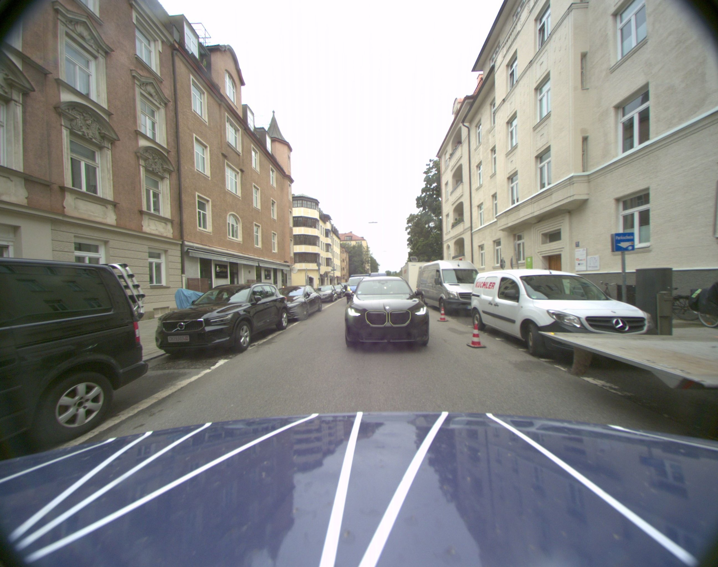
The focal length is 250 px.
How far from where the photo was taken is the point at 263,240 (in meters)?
23.2

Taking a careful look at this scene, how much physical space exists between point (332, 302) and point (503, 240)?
44.9ft

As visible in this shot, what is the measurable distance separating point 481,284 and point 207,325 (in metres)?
7.23

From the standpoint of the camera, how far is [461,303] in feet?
33.4

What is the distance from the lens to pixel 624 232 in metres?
9.66

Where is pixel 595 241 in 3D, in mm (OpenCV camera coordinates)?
(9968, -1913, 10678)

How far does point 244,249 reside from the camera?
19.6m

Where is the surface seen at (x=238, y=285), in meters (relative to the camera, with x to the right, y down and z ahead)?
(-9.21, -0.10, 19.01)

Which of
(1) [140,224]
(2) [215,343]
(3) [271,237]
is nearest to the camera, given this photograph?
(2) [215,343]

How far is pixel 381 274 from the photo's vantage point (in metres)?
26.4

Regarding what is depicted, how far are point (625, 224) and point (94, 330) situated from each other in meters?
15.2

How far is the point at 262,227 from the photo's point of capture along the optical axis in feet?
75.0

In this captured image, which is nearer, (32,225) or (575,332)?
(575,332)

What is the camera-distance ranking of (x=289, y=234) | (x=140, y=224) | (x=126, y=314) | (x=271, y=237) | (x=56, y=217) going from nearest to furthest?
(x=126, y=314) < (x=56, y=217) < (x=140, y=224) < (x=271, y=237) < (x=289, y=234)

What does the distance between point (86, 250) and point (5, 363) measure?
1259 cm

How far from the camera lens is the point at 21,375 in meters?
2.27

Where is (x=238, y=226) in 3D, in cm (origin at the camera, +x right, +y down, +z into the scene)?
(-924, -458, 1918)

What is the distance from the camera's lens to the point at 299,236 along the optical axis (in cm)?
4466

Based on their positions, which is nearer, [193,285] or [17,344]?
[17,344]

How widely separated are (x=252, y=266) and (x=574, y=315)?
2085cm

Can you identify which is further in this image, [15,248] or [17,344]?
[15,248]

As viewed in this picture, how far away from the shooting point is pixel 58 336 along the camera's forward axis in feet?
8.65

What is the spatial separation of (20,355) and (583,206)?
16.2 metres
